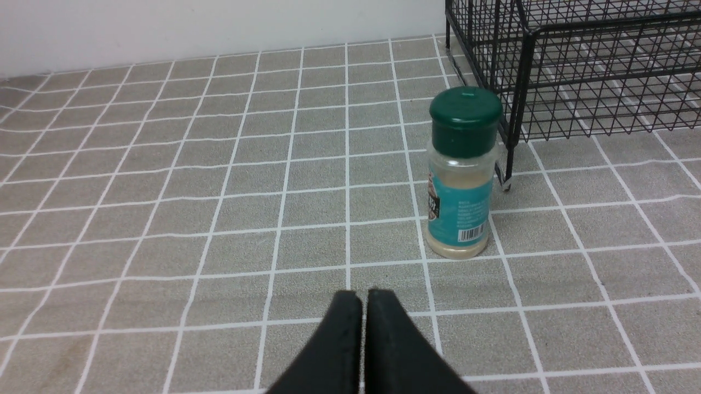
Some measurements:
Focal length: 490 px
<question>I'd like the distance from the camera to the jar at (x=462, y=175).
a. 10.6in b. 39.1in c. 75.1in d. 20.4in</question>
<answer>a. 10.6in</answer>
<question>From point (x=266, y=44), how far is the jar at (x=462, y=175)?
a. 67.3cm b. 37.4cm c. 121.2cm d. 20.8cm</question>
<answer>b. 37.4cm</answer>
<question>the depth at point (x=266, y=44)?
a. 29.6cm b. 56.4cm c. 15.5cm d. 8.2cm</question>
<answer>b. 56.4cm</answer>
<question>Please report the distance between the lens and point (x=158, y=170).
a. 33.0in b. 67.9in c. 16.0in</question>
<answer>c. 16.0in</answer>
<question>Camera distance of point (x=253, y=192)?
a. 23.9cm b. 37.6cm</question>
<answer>b. 37.6cm</answer>
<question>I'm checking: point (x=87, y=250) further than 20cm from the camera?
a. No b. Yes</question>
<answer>b. Yes</answer>
